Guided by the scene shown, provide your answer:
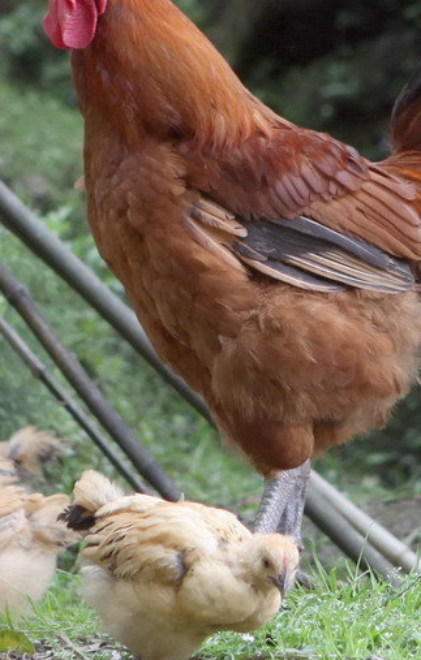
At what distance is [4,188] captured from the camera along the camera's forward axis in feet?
31.8

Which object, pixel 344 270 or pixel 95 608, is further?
pixel 344 270

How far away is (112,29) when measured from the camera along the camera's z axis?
870 centimetres

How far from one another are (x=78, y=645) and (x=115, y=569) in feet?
3.78

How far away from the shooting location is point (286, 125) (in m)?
9.48

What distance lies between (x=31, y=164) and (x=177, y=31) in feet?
31.2

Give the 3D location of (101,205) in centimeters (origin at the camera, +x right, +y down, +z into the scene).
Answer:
(-36, -41, 860)

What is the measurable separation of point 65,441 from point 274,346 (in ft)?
14.4

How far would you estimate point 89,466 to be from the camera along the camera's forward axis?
12.5 meters

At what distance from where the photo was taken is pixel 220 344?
8.47 metres

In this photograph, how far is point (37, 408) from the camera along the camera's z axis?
41.6 feet

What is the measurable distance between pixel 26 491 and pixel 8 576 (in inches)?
42.7

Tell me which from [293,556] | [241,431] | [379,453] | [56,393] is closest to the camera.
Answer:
[293,556]

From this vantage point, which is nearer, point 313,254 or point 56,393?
point 313,254

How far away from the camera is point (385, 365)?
29.5ft

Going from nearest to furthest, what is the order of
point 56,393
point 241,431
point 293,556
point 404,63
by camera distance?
point 293,556
point 241,431
point 56,393
point 404,63

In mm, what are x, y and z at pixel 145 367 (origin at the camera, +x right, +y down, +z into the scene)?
(-397, 230, 15983)

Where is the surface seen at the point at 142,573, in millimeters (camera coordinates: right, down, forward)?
(-167, 600, 6468)

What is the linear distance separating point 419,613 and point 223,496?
5.21 metres

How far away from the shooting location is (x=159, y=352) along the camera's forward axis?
29.4ft

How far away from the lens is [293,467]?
882cm

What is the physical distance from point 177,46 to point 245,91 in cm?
65

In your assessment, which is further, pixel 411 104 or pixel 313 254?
pixel 411 104
